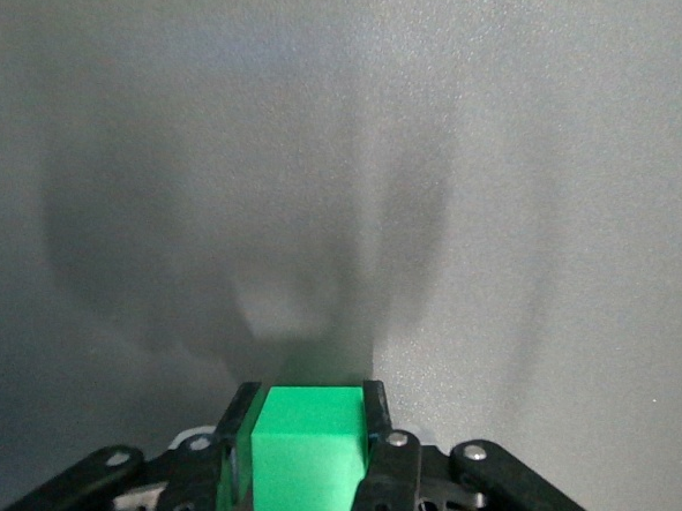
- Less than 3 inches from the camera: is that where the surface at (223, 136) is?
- No
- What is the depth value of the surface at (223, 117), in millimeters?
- 152 millimeters
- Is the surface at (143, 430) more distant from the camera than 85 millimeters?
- Yes
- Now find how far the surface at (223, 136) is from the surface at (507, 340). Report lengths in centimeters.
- 12.8 centimeters
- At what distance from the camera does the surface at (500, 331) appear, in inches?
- 6.6 inches
